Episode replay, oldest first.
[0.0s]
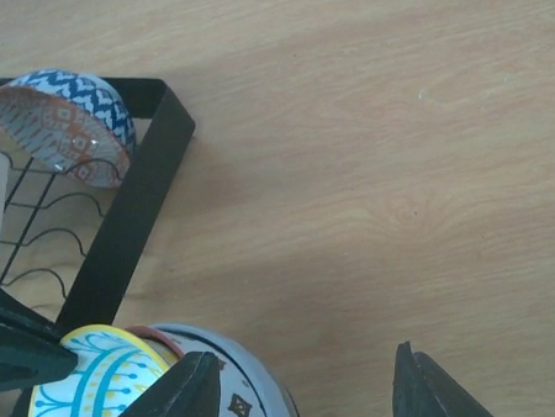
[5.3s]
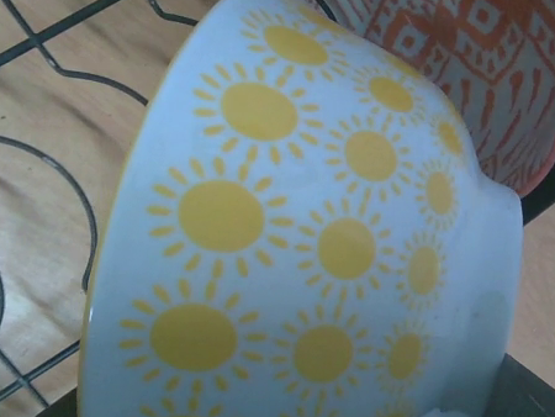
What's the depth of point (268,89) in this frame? Point (268,89) lies at roughly 2.9 in from the camera.
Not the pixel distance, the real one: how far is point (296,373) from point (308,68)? Point (296,373) and point (308,68) sit about 1.9 in from each other.
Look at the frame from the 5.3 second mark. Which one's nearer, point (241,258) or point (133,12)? Looking at point (241,258) and point (133,12), what sits nearer the lens is point (241,258).
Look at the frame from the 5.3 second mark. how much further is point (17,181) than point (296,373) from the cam How much farther point (17,181) is than point (296,373) from the camera: 4.2 in.
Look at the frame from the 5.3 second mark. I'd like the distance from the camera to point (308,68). Looking through the camera, point (308,68) is about 3.1 in away.
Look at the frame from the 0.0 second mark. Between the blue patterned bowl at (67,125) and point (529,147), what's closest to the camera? Of the two, the blue patterned bowl at (67,125) and point (529,147), the one nearest the camera is point (529,147).
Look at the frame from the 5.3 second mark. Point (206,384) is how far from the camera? From where the picture was taken, point (206,384) is about 2.7 in away.
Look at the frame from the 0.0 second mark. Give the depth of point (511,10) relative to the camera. Looking through the camera, point (511,10) is about 15.9 in away.
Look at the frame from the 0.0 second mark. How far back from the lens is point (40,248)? The distance from the camera to point (40,248) is 17.3 in.
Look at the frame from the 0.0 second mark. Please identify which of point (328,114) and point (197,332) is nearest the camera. Of point (328,114) and point (197,332), the lower depth value goes to point (197,332).
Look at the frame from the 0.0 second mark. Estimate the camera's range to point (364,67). Seen from the camera, point (364,67) lies at a depth of 16.7 in.
